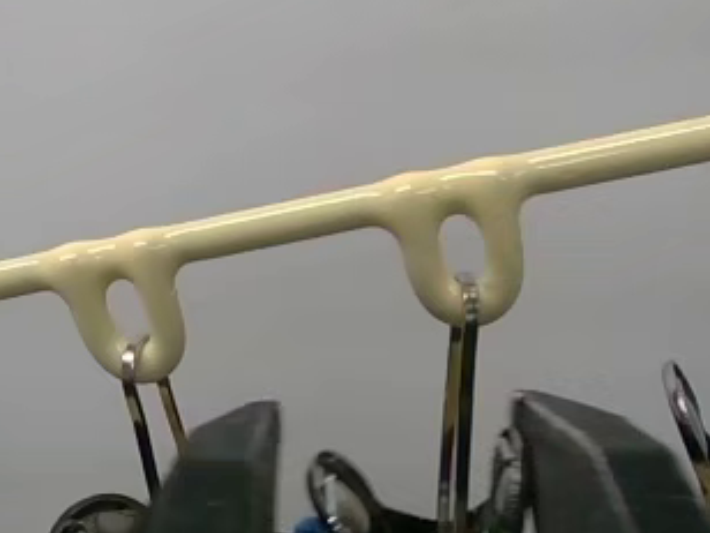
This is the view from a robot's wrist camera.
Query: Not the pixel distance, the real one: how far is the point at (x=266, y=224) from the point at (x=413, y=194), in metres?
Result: 0.024 m
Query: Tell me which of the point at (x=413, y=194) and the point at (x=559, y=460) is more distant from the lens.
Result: The point at (x=413, y=194)
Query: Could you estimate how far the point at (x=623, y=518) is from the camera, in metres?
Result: 0.073 m
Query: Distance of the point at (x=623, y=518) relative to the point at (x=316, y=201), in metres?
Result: 0.078 m
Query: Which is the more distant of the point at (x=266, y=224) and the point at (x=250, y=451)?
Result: The point at (x=266, y=224)
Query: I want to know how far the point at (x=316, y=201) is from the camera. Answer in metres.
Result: 0.140 m
